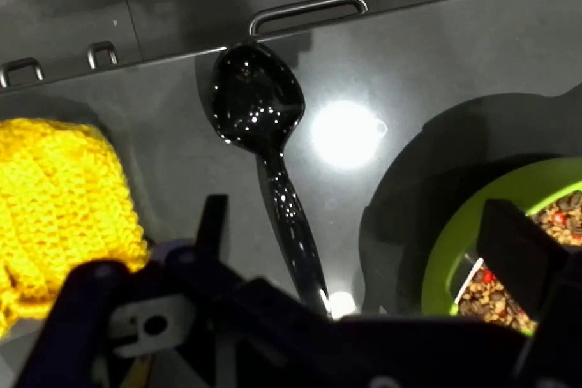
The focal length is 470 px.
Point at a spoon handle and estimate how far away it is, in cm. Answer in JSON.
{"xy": [291, 227], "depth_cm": 30.1}
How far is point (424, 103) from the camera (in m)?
0.31
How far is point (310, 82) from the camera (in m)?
0.30
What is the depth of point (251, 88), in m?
0.26
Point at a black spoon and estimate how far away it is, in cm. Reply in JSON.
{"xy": [258, 99], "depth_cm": 26.6}
